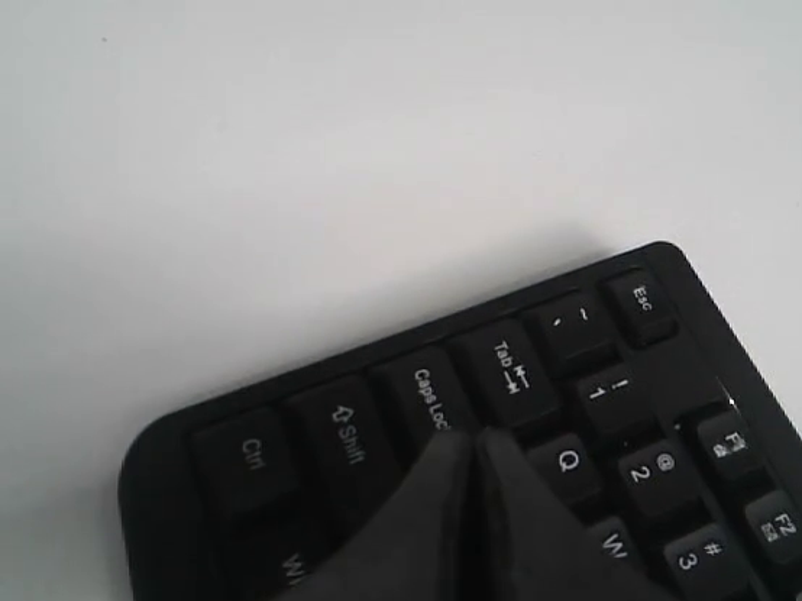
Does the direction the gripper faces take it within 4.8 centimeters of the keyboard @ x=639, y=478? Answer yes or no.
Yes

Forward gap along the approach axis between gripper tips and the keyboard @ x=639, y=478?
3 centimeters from the fingertips.

